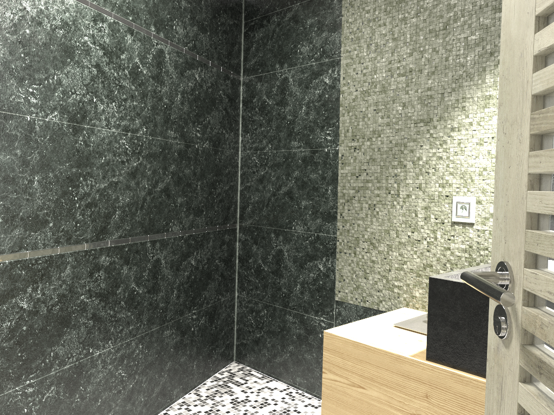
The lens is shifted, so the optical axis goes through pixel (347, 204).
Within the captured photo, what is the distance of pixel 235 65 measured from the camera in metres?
3.51

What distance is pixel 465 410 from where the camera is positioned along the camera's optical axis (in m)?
1.68

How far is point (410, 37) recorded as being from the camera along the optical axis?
259 cm

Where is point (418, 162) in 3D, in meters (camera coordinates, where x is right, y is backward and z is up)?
(0.38, -2.56, 0.23)

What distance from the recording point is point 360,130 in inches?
111

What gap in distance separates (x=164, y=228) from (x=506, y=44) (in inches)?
93.5

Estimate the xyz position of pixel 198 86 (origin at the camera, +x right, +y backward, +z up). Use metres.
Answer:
(-0.97, -3.06, 0.76)

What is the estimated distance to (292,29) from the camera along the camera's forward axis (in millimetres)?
3230

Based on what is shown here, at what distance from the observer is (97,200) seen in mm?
2277

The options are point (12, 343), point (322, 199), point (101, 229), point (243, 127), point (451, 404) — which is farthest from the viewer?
point (243, 127)

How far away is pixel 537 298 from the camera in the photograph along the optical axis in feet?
2.61

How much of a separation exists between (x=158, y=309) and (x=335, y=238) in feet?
3.69

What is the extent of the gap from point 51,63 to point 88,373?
1433 millimetres

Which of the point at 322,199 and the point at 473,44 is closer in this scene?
the point at 473,44

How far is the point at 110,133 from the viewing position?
7.67 feet

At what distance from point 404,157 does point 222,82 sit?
153 centimetres

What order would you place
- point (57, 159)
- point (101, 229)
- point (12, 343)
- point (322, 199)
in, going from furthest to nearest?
point (322, 199) → point (101, 229) → point (57, 159) → point (12, 343)

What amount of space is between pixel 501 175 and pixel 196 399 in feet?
9.11

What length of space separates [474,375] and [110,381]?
1.83 meters

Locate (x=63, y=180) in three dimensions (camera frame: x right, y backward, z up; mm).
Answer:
(-1253, -2079, 105)

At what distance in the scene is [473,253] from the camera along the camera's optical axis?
92.3 inches

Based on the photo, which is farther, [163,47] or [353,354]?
[163,47]

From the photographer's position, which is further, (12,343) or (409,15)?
(409,15)
